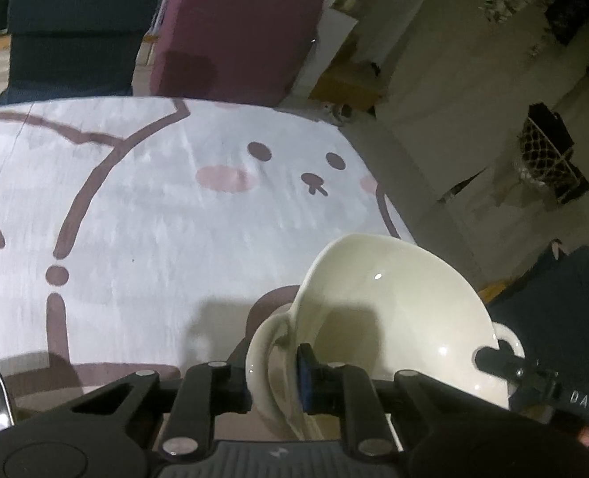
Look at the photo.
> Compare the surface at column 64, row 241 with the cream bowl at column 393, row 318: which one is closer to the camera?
the surface at column 64, row 241
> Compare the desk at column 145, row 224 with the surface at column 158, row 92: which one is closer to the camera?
the desk at column 145, row 224
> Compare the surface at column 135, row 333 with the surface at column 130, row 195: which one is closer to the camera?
the surface at column 135, row 333
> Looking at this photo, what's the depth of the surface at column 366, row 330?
206 mm
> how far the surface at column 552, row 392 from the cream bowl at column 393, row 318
126 mm
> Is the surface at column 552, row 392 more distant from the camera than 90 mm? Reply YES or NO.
YES
